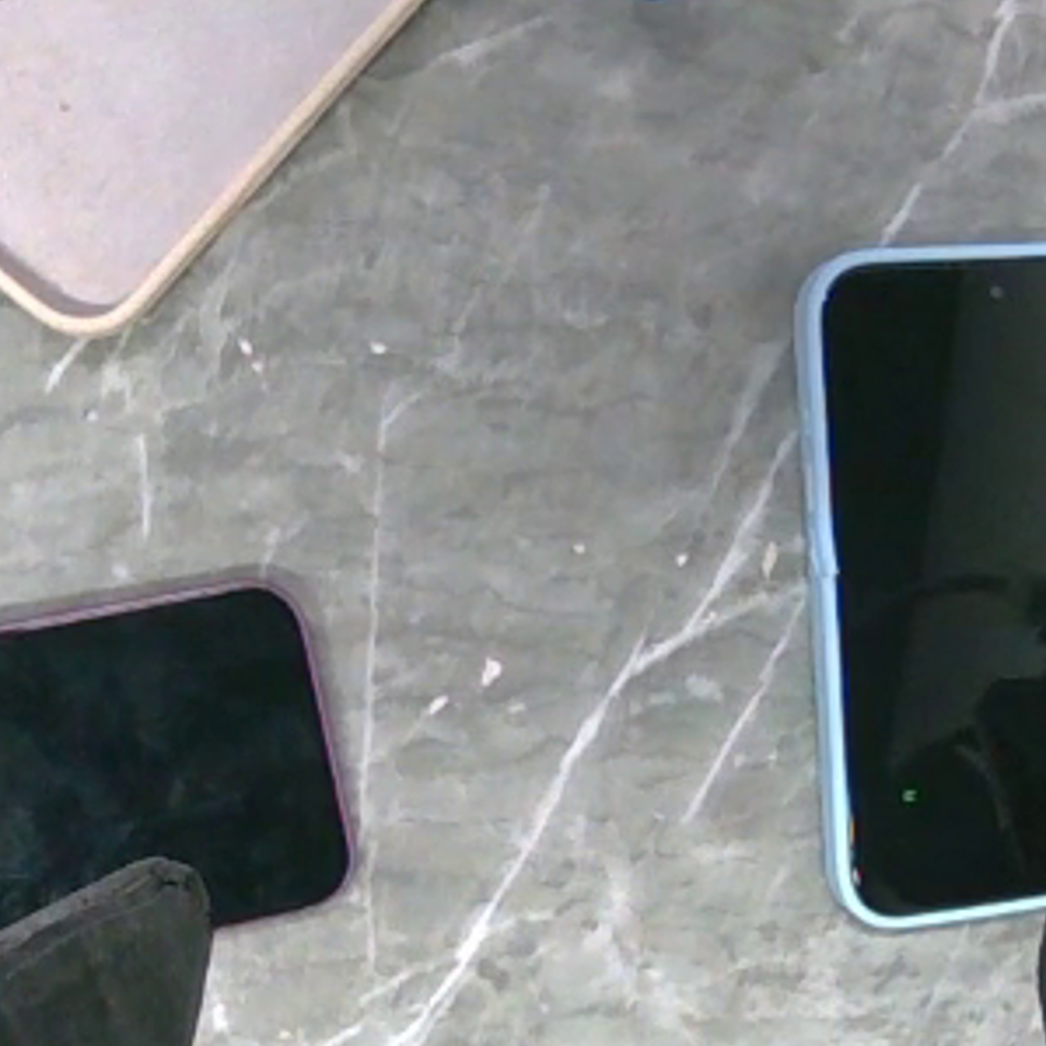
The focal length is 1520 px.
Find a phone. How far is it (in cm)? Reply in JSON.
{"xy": [956, 341], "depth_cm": 33.3}
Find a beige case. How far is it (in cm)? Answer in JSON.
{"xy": [78, 47], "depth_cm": 29.1}
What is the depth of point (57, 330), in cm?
29.9
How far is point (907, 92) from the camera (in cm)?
33.5
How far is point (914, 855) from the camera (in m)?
0.347
